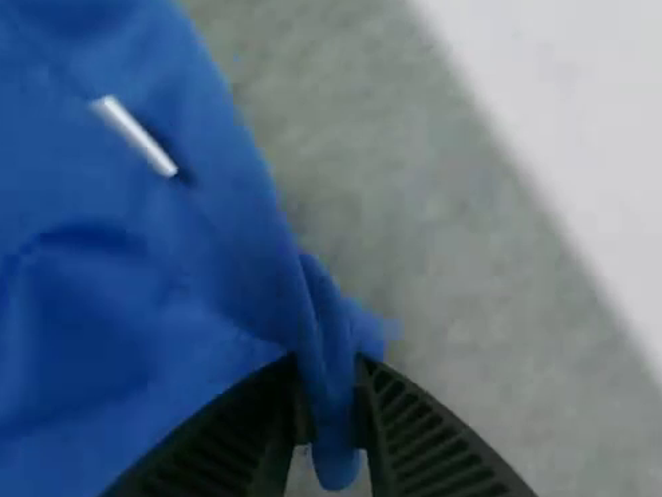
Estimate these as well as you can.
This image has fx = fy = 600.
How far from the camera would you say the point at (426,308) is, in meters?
0.25 meters.

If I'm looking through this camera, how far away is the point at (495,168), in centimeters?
29 centimeters.

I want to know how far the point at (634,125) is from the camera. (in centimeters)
28 centimeters.

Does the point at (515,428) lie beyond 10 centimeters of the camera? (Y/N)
Y.

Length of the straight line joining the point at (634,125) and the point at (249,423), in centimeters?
25 centimeters.

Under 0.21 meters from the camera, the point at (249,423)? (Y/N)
Y.

